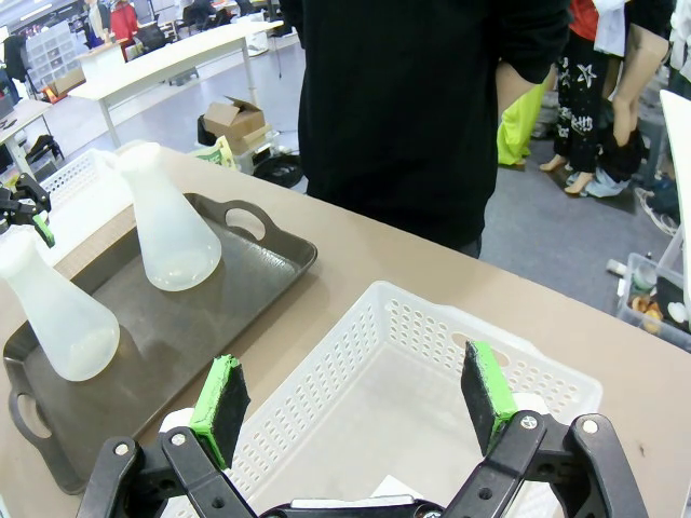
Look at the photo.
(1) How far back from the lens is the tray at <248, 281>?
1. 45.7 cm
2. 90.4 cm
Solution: 1
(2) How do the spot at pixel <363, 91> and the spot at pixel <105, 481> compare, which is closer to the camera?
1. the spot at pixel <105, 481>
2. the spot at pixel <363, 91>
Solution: 1
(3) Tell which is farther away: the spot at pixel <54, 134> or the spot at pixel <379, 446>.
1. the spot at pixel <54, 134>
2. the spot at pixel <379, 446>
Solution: 1
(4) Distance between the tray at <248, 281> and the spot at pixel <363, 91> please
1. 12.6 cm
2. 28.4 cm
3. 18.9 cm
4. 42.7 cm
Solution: 2
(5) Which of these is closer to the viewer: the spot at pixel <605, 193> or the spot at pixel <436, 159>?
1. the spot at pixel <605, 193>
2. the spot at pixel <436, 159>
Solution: 2
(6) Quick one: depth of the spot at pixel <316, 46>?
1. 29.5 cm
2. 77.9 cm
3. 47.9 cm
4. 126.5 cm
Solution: 3
